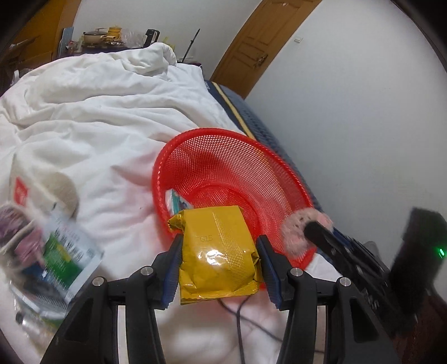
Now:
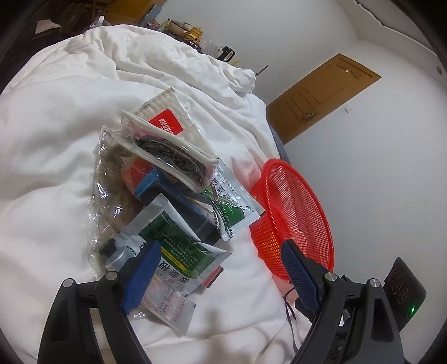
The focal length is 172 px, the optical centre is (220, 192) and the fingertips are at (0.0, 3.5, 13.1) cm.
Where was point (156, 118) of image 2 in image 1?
[15, 189]
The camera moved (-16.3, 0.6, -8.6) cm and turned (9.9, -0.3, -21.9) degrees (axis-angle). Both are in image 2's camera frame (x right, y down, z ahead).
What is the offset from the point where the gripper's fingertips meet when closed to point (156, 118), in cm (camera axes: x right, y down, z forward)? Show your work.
Same point in image 1: (15, 189)
Lens distortion: too large to triangulate
Depth by eye ≈ 18.6 cm
Right of the camera ≈ -7.9 cm
Down from the camera ≈ -9.1 cm
From the fingertips = (right, down, depth) - fingertips = (-7.9, -9.1, 18.6) - (0.0, 3.5, 13.1) = (-7.9, -12.6, 5.5) cm
Would closing now pinch that exact spot? no
